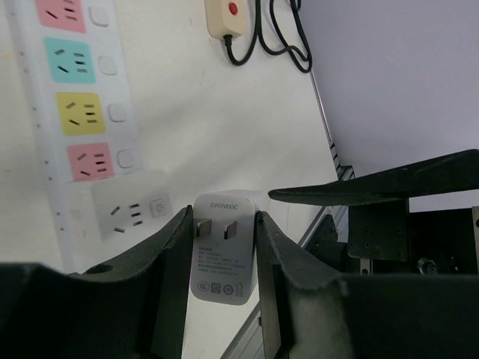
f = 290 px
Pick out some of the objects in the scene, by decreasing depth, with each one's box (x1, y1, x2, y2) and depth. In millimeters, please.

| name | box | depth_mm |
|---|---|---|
| beige box with red button | [205, 0, 246, 40] | 378 |
| white power strip | [4, 0, 142, 271] | 233 |
| white plug adapter | [66, 171, 173, 272] | 194 |
| white plug adapter | [190, 190, 269, 305] | 144 |

